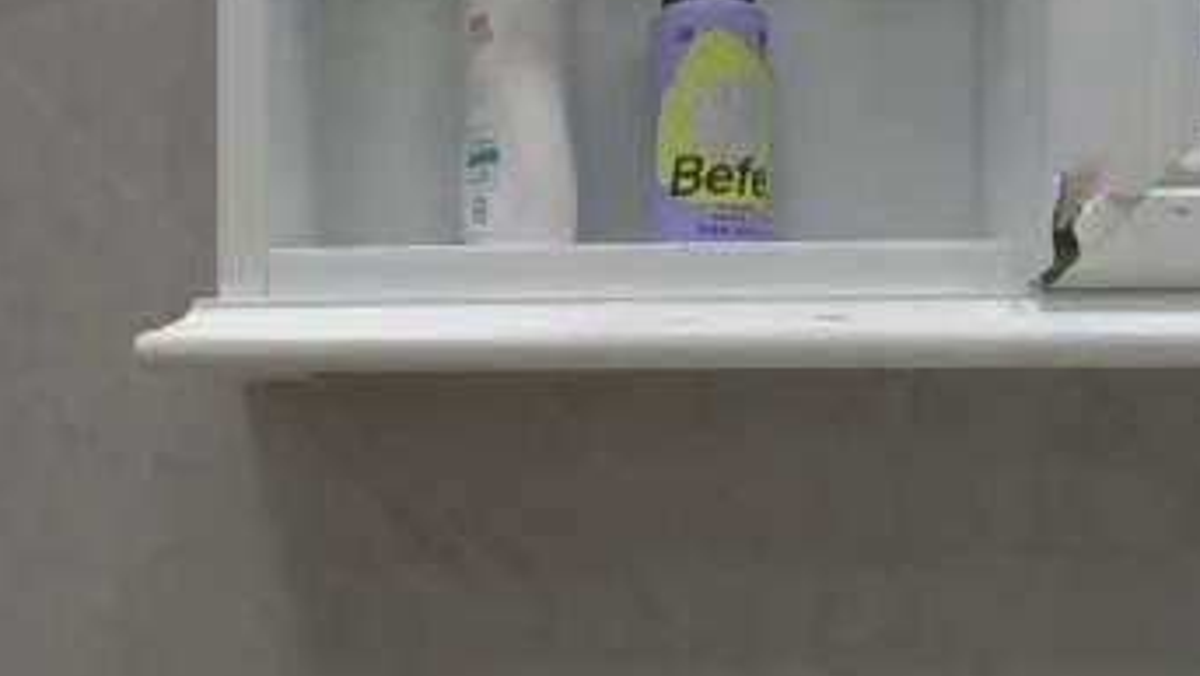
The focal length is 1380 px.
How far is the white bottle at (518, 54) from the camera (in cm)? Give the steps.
True size: about 3.5 cm
Endpoints: (467, 54), (561, 54)
Size in the image = 561 - 467 = 94 px
Depth = focal length * true size / size in the image = 1380 * 3.5 / 94 = 51.4 cm
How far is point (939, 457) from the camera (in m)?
0.55
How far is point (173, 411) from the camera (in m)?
0.59
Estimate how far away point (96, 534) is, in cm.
59.0
